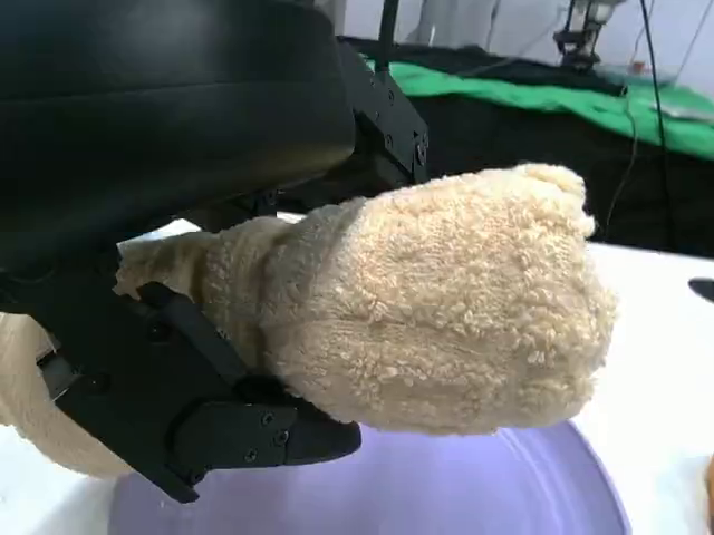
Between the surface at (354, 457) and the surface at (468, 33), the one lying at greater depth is the surface at (468, 33).
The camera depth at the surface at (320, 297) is 9 centimeters.
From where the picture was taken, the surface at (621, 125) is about 68 centimeters away.
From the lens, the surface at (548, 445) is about 21 centimeters away.
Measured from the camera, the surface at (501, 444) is 22 centimeters away.
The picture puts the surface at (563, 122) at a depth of 70 centimeters.
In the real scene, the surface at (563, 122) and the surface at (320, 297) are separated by 73 centimeters, point to point.
